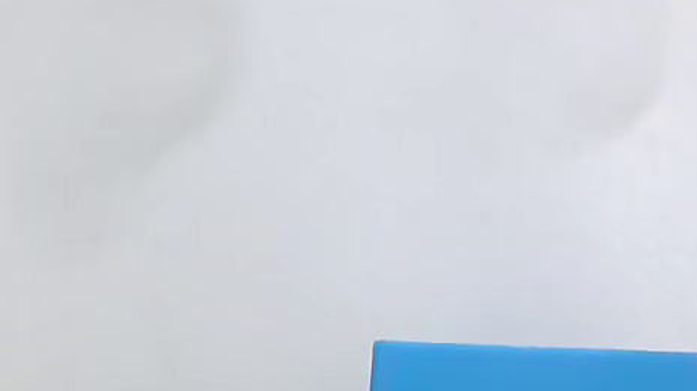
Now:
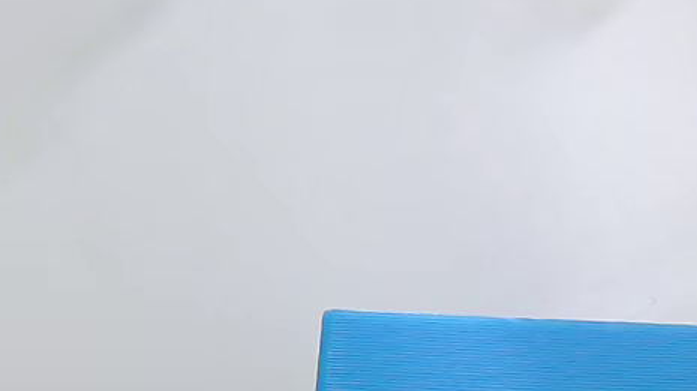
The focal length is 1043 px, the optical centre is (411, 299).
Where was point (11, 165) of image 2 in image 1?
[120, 227]
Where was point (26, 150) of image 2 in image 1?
[135, 212]
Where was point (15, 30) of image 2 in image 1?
[117, 93]
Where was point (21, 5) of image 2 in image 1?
[122, 67]
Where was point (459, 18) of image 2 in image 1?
[552, 91]
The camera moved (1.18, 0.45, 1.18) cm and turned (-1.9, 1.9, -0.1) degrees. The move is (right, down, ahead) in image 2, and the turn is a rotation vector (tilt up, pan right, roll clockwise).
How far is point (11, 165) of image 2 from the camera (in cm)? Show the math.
In image 1: (120, 227)
Lens distortion: too large to triangulate
Depth by eye ≈ 17.2 cm
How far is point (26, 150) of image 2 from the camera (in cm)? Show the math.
In image 1: (135, 212)
Lens distortion: too large to triangulate
Depth by eye ≈ 17.3 cm
